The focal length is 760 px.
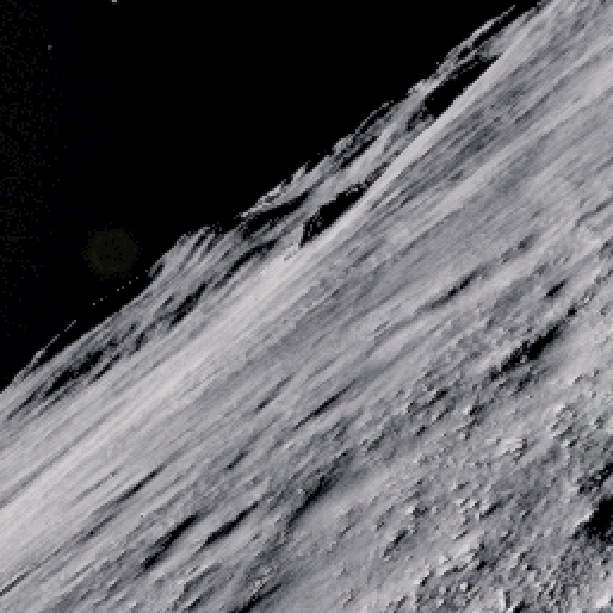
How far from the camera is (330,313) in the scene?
49.8 feet

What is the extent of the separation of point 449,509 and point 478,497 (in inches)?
8.0

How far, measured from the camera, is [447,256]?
13000 mm

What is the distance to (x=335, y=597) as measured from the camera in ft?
15.9

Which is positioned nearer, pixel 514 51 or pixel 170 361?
pixel 514 51

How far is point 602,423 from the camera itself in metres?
4.87

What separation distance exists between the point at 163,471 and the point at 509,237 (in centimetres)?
615

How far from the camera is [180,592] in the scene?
645 centimetres

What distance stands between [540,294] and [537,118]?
1669 cm

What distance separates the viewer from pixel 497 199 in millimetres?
15142

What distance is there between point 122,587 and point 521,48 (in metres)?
56.7

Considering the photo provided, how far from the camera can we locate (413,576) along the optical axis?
454 centimetres

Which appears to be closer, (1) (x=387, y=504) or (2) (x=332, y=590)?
(2) (x=332, y=590)

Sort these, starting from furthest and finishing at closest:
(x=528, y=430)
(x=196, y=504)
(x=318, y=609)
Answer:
(x=196, y=504) → (x=528, y=430) → (x=318, y=609)

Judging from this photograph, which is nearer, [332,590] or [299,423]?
[332,590]

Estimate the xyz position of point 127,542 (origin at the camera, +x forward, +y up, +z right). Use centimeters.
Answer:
(889, -278, -214)

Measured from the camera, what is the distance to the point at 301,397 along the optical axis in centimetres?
1022

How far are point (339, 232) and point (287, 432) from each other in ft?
83.2

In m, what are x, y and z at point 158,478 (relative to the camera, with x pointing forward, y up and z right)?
(11.11, -2.52, -2.22)

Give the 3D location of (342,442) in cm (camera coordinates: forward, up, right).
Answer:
(751, -131, 31)

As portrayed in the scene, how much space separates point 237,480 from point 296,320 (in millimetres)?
8934

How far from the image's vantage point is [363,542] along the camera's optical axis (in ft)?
17.4

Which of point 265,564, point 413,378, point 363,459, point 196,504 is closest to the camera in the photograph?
point 265,564
